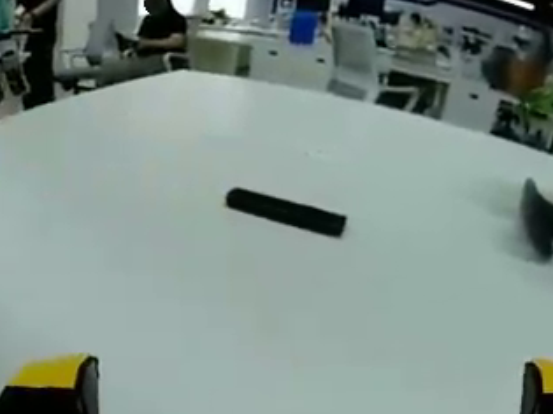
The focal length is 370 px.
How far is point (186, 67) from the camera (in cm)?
262.2
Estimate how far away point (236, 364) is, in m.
0.244
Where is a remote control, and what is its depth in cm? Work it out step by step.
Location: (285, 211)
Opposite edges: (227, 196), (344, 228)
Apparent span = √((344 - 227)² + (228 - 196)²) = 121 px
Physical span ≈ 15.1 cm
Distance = focal length · physical span / apparent span = 370 · 15.1 / 121 = 46.2 cm
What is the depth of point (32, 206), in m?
0.369
